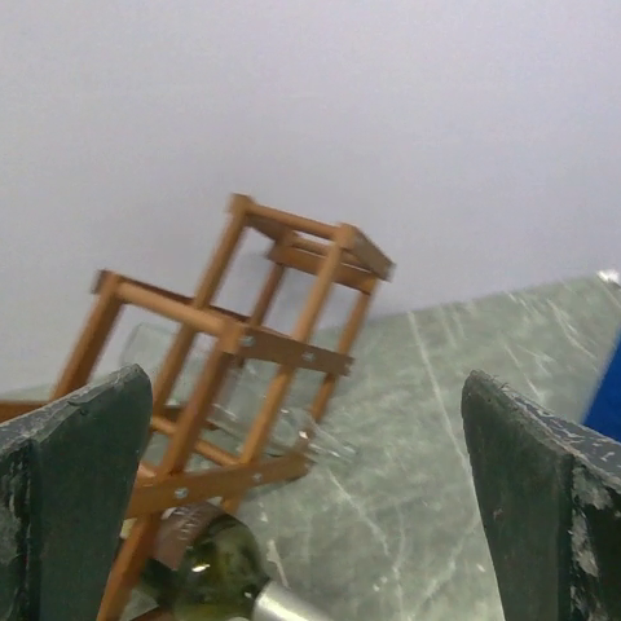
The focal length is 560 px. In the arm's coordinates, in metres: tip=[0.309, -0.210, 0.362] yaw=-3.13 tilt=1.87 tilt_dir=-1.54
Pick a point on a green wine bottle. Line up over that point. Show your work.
Green wine bottle: at (208, 581)
Where the gripper would land: below the image
Gap right in the image ≈ -0.058 m
Gap up in the image ≈ 0.092 m
Image right, in the arm's axes = (cos(yaw), sin(yaw)) = (cos(-3.13), sin(-3.13)) = (-1.000, -0.012)
Image up, in the arm's axes = (-sin(yaw), cos(yaw)) = (0.012, -1.000)
Move = gap right × image right + gap up × image up = -0.058 × (-1.000, -0.012) + 0.092 × (0.012, -1.000) = (0.059, -0.091) m
New position = tip + move = (0.309, -0.210) + (0.059, -0.091) = (0.368, -0.301) m
Distance to move = √(0.059² + (-0.091)²) = 0.108 m
Lined up to begin with (within 0.02 m)? 0.108 ≥ 0.02, so no
